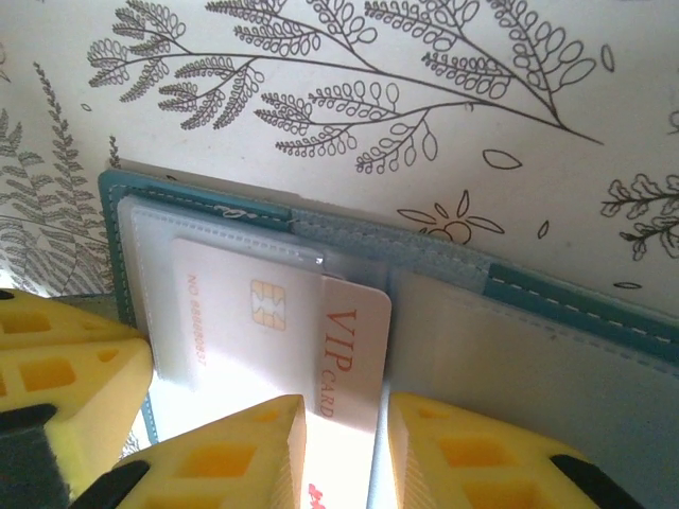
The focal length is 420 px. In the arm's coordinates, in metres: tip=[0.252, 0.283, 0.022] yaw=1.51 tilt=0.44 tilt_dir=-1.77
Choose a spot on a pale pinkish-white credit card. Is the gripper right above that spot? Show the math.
Pale pinkish-white credit card: pixel (355, 339)
Going straight down, the gripper lands at: (349, 409)
Error right in the picture ≈ 0.002 m
Error up in the picture ≈ 0.019 m
Picture right, in the arm's axes = (cos(yaw), sin(yaw)) = (cos(1.51), sin(1.51)) = (0.061, 0.998)
Picture up, in the arm's axes = (-sin(yaw), cos(yaw)) = (-0.998, 0.061)
Move = error right * picture right + error up * picture up = 0.002 * (0.061, 0.998) + 0.019 * (-0.998, 0.061) = (-0.019, 0.003) m
Target = tip + move = (0.252, 0.283) + (-0.019, 0.003) = (0.233, 0.286) m
Length of the move = sqrt((-0.019)^2 + 0.003^2) = 0.019 m
Lined up (within 0.02 m)? 0.019 < 0.02, so yes
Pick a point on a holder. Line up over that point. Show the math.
Holder: pixel (350, 227)
Going straight down, the gripper lands at: (349, 409)
Error right in the picture ≈ -0.002 m
Error up in the picture ≈ 0.042 m
Picture right, in the arm's axes = (cos(yaw), sin(yaw)) = (cos(1.51), sin(1.51)) = (0.061, 0.998)
Picture up, in the arm's axes = (-sin(yaw), cos(yaw)) = (-0.998, 0.061)
Move = error right * picture right + error up * picture up = -0.002 * (0.061, 0.998) + 0.042 * (-0.998, 0.061) = (-0.042, 0.001) m
Target = tip + move = (0.252, 0.283) + (-0.042, 0.001) = (0.210, 0.284) m
Length of the move = sqrt((-0.042)^2 + 0.001^2) = 0.042 m
Lined up before the move (within 0.02 m)? 0.042 >= 0.02, so no
